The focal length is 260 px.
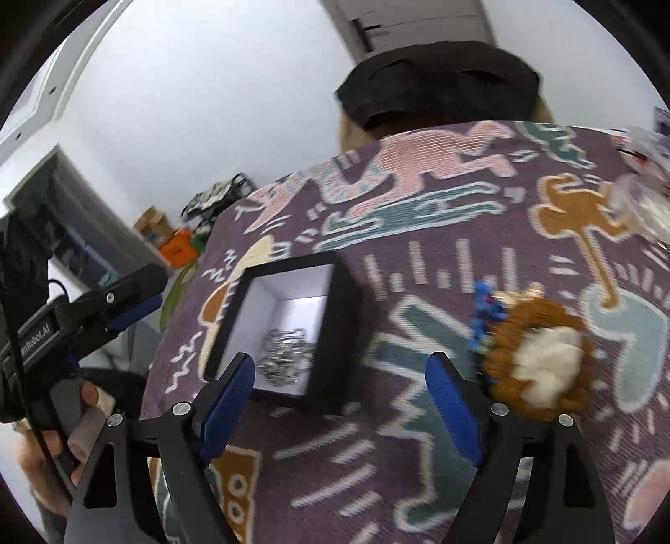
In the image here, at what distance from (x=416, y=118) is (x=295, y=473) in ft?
2.026

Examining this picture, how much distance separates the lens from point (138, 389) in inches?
31.89

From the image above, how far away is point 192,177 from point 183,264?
1018 mm

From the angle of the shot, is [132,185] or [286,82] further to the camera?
[132,185]

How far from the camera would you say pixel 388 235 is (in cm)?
27.1

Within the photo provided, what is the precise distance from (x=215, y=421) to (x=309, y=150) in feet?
5.769

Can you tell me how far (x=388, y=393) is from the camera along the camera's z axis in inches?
6.88

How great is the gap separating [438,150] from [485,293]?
24.9 centimetres

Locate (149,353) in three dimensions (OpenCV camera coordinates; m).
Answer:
(-1.119, 0.385, 1.184)

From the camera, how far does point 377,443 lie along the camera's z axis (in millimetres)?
155

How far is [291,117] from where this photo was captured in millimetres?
1344

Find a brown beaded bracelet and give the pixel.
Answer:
(540, 359)

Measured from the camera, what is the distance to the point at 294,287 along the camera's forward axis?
0.824 feet

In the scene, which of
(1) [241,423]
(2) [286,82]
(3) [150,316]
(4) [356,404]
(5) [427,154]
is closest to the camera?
(4) [356,404]

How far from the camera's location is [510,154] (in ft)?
0.877

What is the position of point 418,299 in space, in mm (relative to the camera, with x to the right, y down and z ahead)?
(67, 10, 210)

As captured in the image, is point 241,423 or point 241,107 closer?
point 241,423

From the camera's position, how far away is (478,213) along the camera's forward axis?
235 mm
